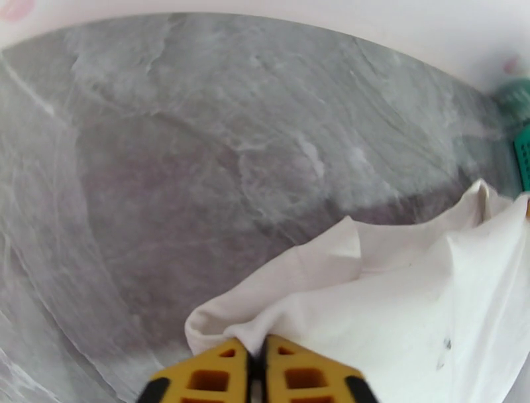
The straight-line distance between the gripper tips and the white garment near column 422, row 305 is 8.1 centimetres.
